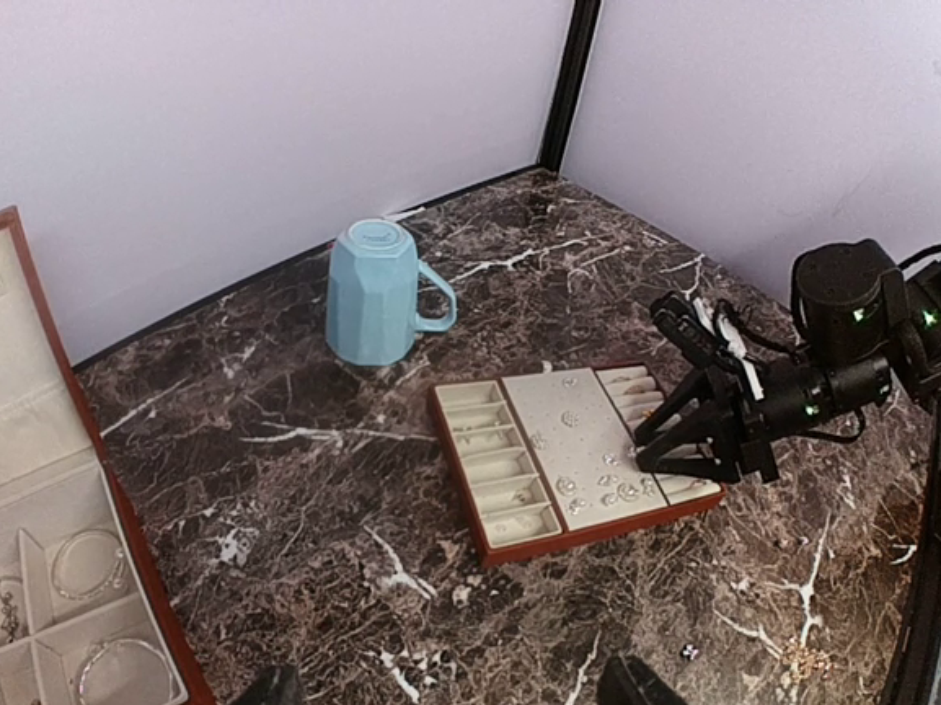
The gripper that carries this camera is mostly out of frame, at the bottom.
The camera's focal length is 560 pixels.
- Determine the axial distance between the fingertips and the cream-lined tray near (x=540, y=444).
Options: 51.4 cm | 30.9 cm
- 30.9 cm
- How far from the tips of my gripper is the light-blue mug?
Options: 37.0 cm | 24.5 cm
- 37.0 cm
- Check: the cream-lined tray near (x=540, y=444) lies to the left of the end effector?
Options: Yes | No
- No
